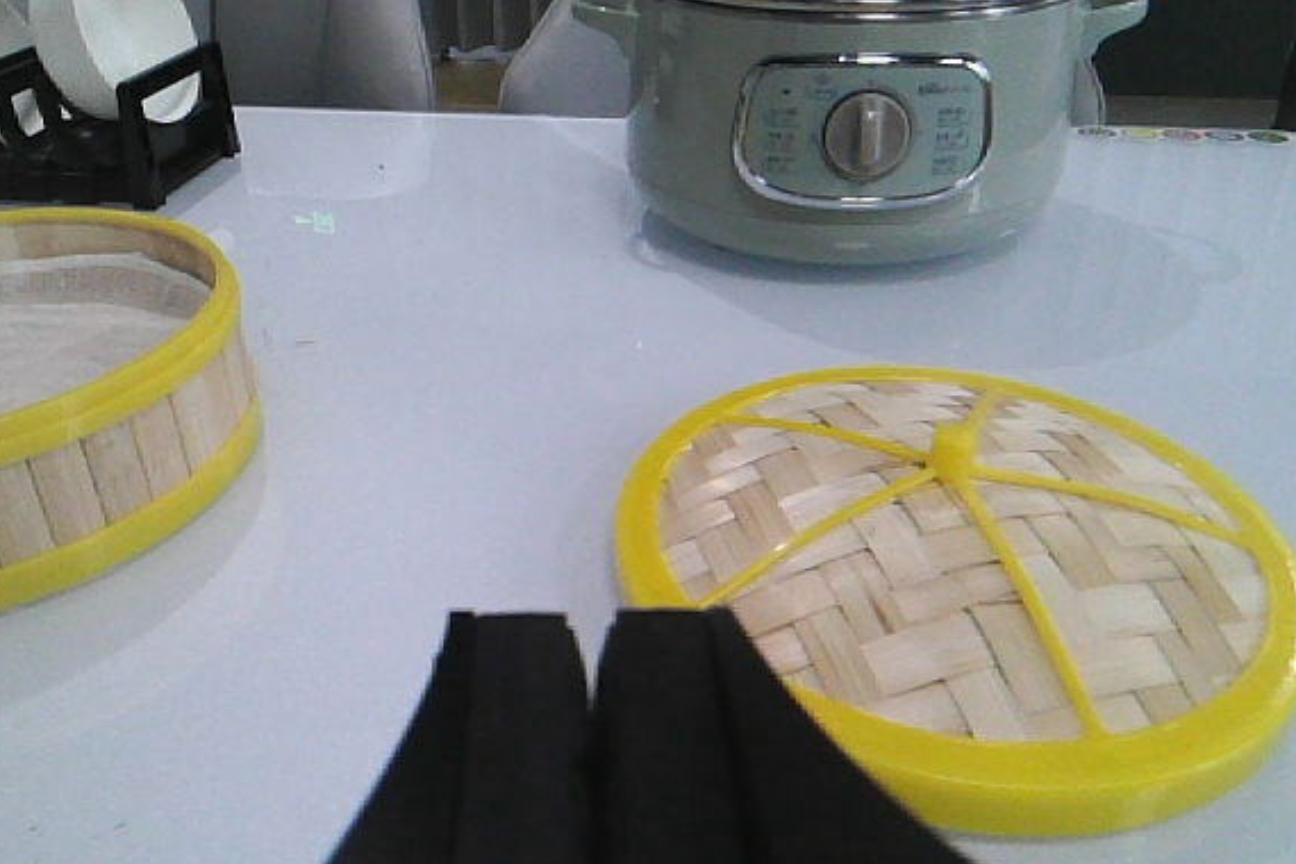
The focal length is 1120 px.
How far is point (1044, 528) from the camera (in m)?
0.345
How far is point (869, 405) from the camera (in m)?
0.421
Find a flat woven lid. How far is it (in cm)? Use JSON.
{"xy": [972, 580], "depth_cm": 32.7}
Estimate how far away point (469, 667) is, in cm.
10.2
